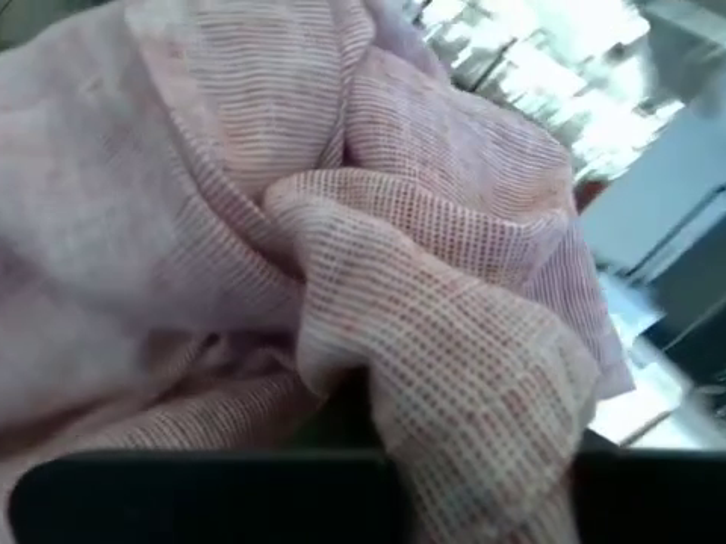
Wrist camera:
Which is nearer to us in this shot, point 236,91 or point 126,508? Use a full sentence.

When point 236,91 and point 126,508 are compared by distance to the camera, the closer is point 126,508.

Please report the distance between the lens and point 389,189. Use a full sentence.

Relative to the camera, point 389,189 sits at a depth of 91 millimeters.

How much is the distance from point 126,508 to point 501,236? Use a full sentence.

A straight line from point 126,508 to point 501,236 would be 76 millimeters long.

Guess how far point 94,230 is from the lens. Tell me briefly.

Point 94,230 appears at a camera distance of 95 millimeters.

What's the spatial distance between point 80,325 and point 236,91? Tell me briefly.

Straight-line distance, point 80,325 to point 236,91: 60 millimeters.

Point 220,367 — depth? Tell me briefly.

In camera coordinates, point 220,367 has a depth of 111 millimeters.

